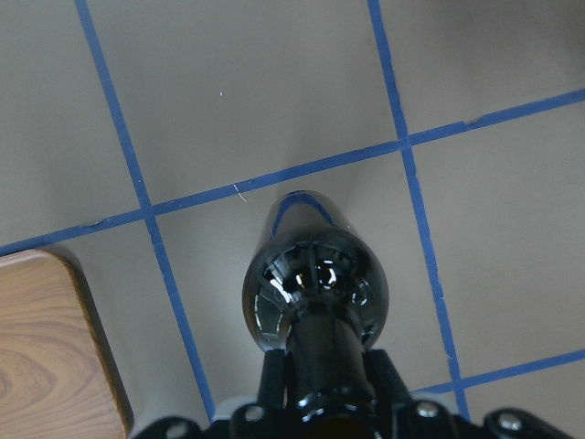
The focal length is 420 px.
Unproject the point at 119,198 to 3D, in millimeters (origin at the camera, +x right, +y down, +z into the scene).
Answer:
(-164, -17, 388)

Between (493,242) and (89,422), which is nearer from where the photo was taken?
(493,242)

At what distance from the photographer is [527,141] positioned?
375 millimetres

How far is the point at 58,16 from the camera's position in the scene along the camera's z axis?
0.365 m

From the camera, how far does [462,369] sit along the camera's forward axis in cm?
40.8

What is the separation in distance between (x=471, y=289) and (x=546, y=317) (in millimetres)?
78

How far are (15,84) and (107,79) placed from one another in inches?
3.28

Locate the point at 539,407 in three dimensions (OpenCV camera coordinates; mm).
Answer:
(238, 188, 413)

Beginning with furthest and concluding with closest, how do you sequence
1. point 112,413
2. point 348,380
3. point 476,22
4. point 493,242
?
point 112,413 → point 493,242 → point 476,22 → point 348,380

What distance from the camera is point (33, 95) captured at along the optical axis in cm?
37.6

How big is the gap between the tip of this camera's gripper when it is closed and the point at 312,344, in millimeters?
24

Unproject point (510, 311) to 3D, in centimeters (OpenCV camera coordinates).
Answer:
(20.1, 8.9, 39.9)

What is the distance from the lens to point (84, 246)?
0.396 meters

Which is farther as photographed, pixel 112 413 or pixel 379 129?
pixel 112 413

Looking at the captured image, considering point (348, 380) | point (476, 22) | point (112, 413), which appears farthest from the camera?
point (112, 413)

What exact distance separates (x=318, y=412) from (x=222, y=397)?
34.0cm

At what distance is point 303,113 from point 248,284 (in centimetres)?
21.3

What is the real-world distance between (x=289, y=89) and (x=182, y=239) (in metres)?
0.168

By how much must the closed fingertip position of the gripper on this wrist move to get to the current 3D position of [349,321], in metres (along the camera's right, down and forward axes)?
(0.009, -0.019, 0.005)

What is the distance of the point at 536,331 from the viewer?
40.2 centimetres

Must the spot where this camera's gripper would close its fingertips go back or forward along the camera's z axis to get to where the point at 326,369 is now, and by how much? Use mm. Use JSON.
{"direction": "back", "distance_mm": 32}

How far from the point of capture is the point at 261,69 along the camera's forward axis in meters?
0.369

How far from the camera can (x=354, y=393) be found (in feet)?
0.381

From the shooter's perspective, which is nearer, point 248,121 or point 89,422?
point 248,121

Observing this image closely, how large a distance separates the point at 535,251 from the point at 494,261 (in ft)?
0.127

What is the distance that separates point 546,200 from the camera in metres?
0.383

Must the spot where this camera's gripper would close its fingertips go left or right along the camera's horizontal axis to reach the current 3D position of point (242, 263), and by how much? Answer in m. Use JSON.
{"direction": "left", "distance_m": 0.063}
